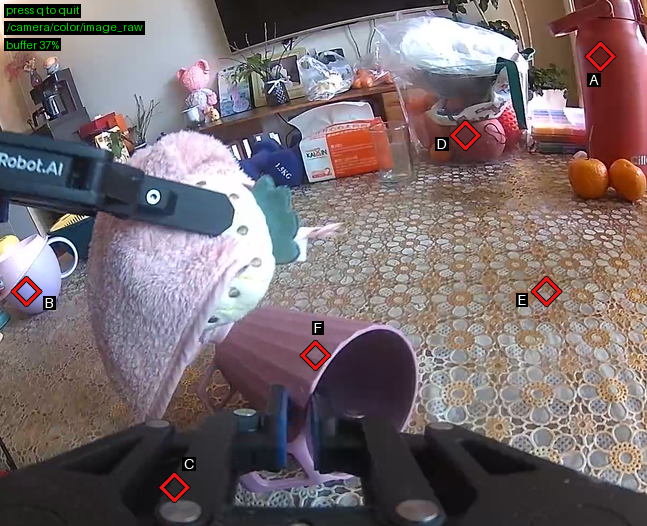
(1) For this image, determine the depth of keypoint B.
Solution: 43.8 cm
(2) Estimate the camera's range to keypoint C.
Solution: 5.6 cm
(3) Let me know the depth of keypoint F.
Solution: 14.7 cm
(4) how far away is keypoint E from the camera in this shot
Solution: 27.6 cm
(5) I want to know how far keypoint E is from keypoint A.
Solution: 31.8 cm
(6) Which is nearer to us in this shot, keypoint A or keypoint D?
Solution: keypoint A
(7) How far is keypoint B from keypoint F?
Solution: 49.4 cm
